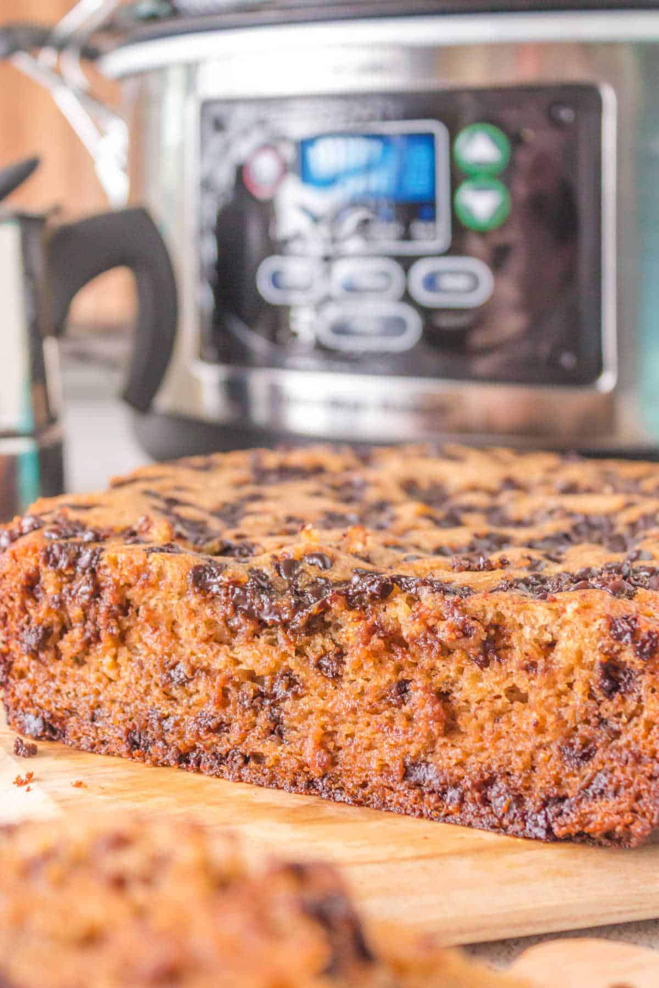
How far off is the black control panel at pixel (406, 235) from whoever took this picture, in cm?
61.3 centimeters
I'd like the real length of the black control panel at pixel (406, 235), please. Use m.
0.144 meters
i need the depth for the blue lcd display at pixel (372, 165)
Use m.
0.611 meters
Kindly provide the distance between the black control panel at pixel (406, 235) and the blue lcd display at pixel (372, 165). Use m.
0.028 meters
